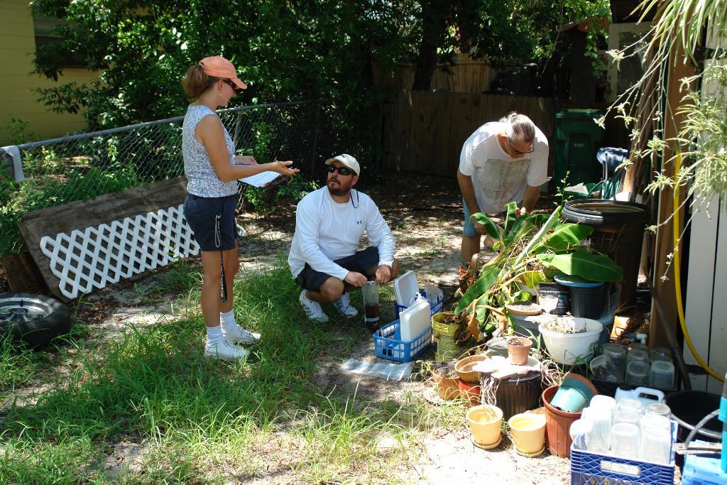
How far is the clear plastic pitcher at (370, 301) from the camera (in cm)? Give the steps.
Edges: (370, 281), (370, 323)
Real span ≈ 31.1 cm
Apparent span = 323 - 281 = 42 px
Focal length ≈ 660 px
Distance from the camera = focal length * real span / apparent span = 660 * 31.1 / 42 = 488.7 cm
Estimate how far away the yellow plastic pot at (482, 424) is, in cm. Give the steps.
Edges: (484, 404), (484, 449)
Real span ≈ 23.6 cm
Apparent span = 449 - 404 = 45 px
Distance from the camera = focal length * real span / apparent span = 660 * 23.6 / 45 = 346.1 cm
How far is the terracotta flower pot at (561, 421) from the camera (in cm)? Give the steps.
Edges: (557, 385), (564, 458)
Real span ≈ 36.2 cm
Apparent span = sqrt((564 - 557)^2 + (458 - 385)^2) = 73 px
Distance from the camera = focal length * real span / apparent span = 660 * 36.2 / 73 = 327.3 cm
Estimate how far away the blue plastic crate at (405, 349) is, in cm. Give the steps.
Edges: (373, 341), (431, 341)
Real span ≈ 39.3 cm
Apparent span = 431 - 373 = 58 px
Distance from the camera = focal length * real span / apparent span = 660 * 39.3 / 58 = 447.2 cm
